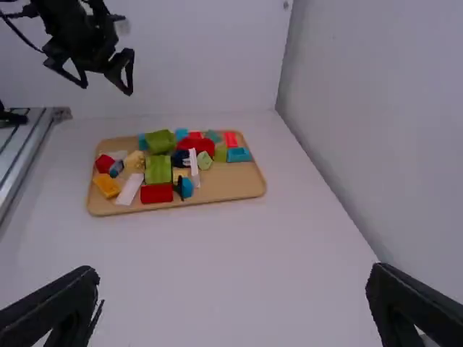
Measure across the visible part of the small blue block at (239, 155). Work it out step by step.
Actual span ≈ 5.8 cm
Endpoints: (227, 155), (250, 155)
Span in pixels = 250 - 227 = 23 px
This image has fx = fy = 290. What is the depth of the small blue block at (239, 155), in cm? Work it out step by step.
Distance from the camera = focal length · actual span / span in pixels = 290 · 5.8 / 23 = 73.1 cm
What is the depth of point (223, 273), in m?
0.478
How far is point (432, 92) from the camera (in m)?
0.416
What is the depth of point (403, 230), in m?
0.494
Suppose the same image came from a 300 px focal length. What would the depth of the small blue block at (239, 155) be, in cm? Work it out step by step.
Distance from the camera = focal length · actual span / span in pixels = 300 · 5.8 / 23 = 75.7 cm
